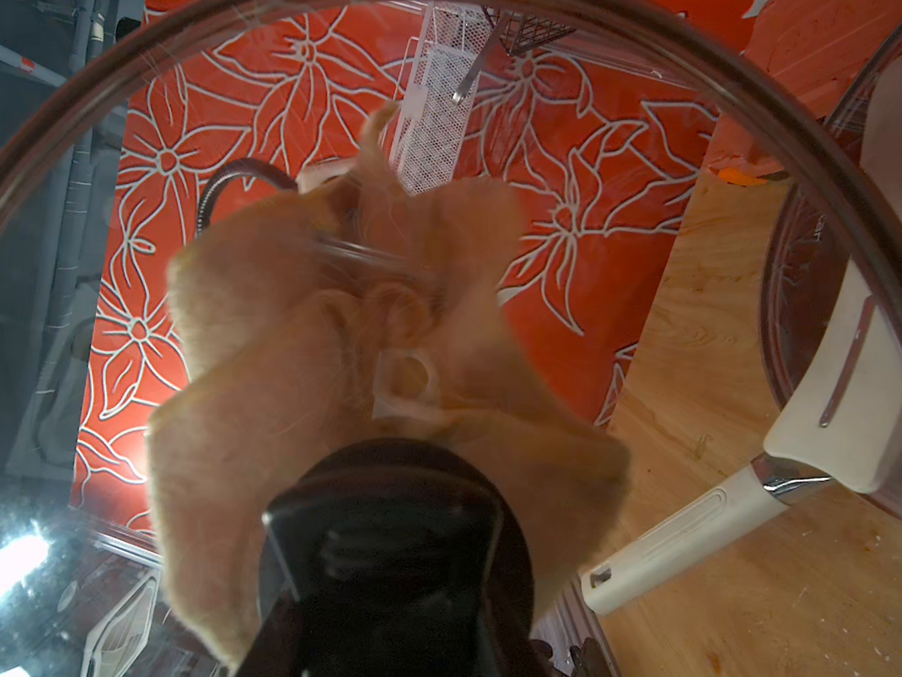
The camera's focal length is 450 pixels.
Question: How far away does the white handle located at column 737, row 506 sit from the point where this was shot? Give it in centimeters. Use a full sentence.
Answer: Looking through the camera, the white handle located at column 737, row 506 is about 29.6 centimeters away.

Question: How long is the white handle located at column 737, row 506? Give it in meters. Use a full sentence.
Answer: End to end, the white handle located at column 737, row 506 spans about 0.163 meters.

